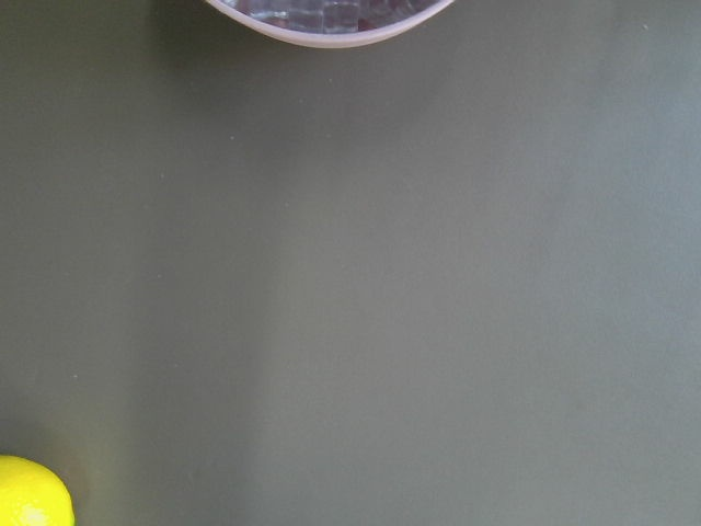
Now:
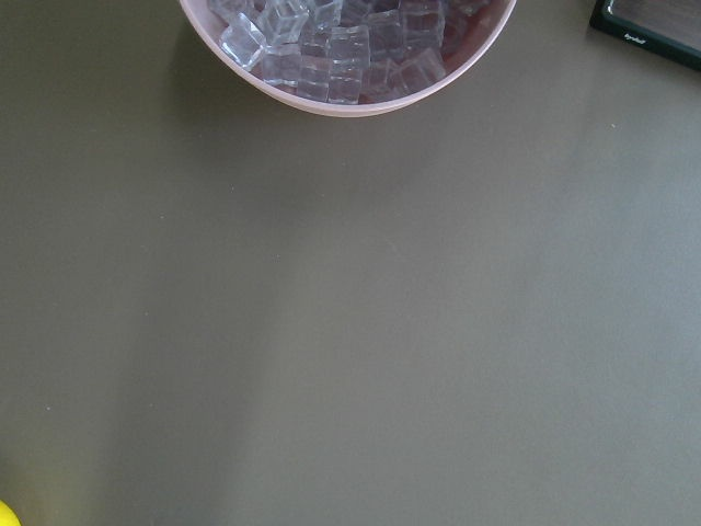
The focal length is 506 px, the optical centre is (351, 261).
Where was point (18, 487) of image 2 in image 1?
[60, 455]
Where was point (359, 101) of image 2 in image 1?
[359, 27]
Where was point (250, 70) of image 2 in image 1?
[234, 5]
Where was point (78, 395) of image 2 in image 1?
[105, 363]
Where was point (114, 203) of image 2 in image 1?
[111, 166]
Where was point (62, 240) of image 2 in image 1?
[65, 210]
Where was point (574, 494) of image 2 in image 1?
[611, 422]
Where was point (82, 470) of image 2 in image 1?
[120, 435]
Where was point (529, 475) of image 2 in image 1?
[564, 406]
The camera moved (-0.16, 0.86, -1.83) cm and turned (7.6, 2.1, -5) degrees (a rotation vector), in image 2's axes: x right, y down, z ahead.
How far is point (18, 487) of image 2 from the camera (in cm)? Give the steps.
Same point in image 1: (60, 455)
Lens distortion: small
Without the rotation = (60, 455) rotated by (-7.6, -2.1, 5) degrees = (-4, 512)
Parallax in y = 512 - 487 = 25 px
Pixels from centre = 512 - 261 = 251 px
Depth = (focal length · move down - pixels from centre · move ahead) / parallax = (506 · 0.86 - 251 · (-1.83)) / 25 = (435.16 - (-459.33)) / 25 = 894.49 / 25 = 35.8 cm
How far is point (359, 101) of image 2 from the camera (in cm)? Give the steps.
Same point in image 1: (359, 27)
Lens distortion: small
Without the rotation = (359, 27) rotated by (-7.6, -2.1, 5) degrees = (357, 105)
Parallax in y = 105 - 101 = 4 px, too small to triangulate
Depth ≈ 31.7 cm
